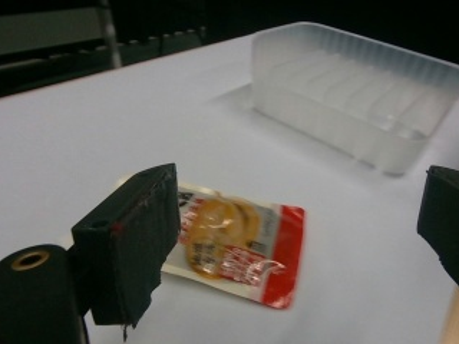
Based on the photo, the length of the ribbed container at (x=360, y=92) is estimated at 24.5 cm.
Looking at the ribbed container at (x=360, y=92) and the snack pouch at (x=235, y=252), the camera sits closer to the snack pouch.
